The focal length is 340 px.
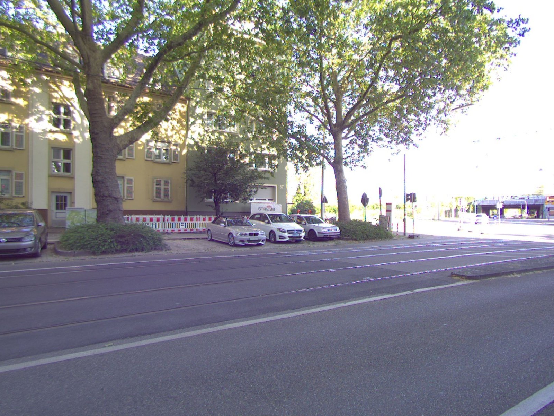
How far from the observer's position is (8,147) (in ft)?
70.4

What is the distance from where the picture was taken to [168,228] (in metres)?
20.9

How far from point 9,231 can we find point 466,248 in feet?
53.7

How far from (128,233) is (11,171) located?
14187 mm

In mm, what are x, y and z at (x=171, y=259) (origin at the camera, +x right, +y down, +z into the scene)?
(-3054, 1438, 9852)

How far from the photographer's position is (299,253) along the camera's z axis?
37.6ft

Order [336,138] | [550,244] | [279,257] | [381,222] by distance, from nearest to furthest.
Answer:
[279,257] → [550,244] → [336,138] → [381,222]

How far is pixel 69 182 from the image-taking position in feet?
76.2

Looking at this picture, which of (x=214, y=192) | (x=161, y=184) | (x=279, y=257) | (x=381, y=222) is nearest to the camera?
(x=279, y=257)

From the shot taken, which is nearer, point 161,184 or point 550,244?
point 550,244

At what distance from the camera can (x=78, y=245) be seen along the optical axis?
12224mm

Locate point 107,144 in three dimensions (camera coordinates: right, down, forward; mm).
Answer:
(-7037, -2544, 14068)

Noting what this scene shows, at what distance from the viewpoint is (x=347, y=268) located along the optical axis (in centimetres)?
845

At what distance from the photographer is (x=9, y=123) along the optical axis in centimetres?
2154

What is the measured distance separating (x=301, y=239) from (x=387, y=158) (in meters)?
12.2

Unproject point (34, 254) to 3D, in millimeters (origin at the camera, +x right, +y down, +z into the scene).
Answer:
(-8252, 1528, 11423)

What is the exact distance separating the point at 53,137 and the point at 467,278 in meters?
25.2

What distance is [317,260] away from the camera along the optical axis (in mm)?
9880

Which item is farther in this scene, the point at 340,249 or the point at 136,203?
the point at 136,203

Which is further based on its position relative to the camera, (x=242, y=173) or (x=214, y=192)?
(x=242, y=173)

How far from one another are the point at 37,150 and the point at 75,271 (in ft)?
61.5

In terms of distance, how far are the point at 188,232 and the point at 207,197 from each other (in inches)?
331

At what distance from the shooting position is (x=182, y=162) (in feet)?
91.2
